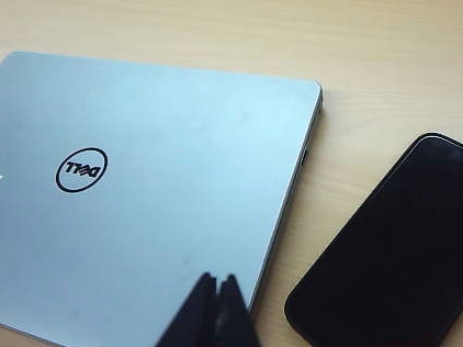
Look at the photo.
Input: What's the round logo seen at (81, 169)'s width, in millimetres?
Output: 41 mm.
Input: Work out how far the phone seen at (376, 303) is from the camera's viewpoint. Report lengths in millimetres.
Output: 284 mm.
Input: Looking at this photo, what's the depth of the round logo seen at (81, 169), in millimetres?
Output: 380 mm.
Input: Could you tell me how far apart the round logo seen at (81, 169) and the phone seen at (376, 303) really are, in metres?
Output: 0.233 m.
